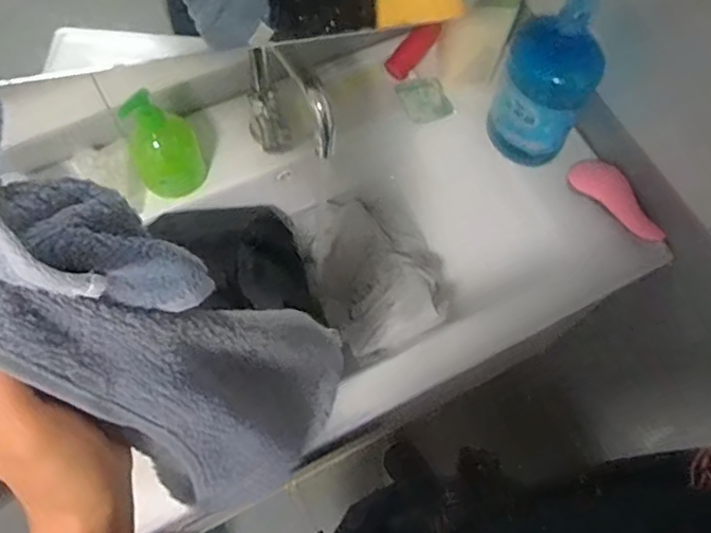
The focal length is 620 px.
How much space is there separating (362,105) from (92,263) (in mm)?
704

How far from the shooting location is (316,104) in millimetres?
606

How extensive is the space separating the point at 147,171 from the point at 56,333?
1.829ft

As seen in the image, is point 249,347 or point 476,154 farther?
point 476,154

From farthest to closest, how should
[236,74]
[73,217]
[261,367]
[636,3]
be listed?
[236,74] → [636,3] → [261,367] → [73,217]

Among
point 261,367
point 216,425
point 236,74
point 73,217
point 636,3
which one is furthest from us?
point 236,74

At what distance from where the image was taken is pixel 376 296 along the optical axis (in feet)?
2.669

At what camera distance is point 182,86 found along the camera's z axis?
2.602 ft

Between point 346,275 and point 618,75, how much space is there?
43.4 centimetres

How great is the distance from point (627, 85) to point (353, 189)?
392mm

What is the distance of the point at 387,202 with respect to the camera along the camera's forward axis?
928 mm

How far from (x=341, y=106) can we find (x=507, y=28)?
0.251 m

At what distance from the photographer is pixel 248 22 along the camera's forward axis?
772mm

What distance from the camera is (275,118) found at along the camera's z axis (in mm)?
805

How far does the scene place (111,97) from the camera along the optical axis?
76.3cm

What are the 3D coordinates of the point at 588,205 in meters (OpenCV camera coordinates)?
(0.318, -0.083, 0.843)

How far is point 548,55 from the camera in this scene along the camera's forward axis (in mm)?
697

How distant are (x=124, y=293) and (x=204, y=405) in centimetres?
7.7

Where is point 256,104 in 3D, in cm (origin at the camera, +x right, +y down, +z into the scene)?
(-12.6, -20.7, 78.7)

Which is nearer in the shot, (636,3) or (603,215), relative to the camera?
(636,3)

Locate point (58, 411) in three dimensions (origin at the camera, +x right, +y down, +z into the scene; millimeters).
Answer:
(-115, 57, 241)

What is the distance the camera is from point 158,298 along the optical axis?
264 millimetres

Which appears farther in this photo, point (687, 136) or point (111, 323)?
point (687, 136)
